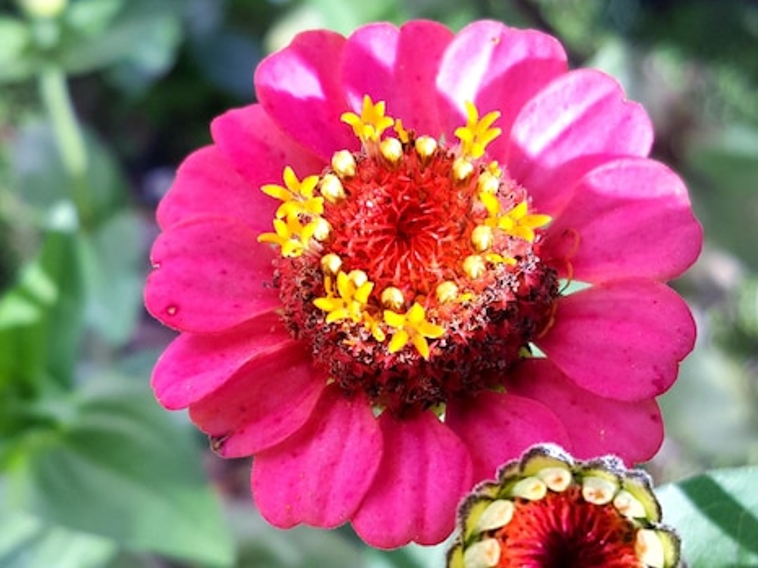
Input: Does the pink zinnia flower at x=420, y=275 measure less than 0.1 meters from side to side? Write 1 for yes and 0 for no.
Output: 1
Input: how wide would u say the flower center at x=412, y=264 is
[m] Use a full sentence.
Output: The real-world width of the flower center at x=412, y=264 is close to 0.030 meters.
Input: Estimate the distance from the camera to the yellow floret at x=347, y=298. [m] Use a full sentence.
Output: From the look of it, the yellow floret at x=347, y=298 is 0.171 meters from the camera.
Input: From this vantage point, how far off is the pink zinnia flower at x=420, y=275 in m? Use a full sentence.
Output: In this image, the depth of the pink zinnia flower at x=420, y=275 is roughly 0.174 meters.
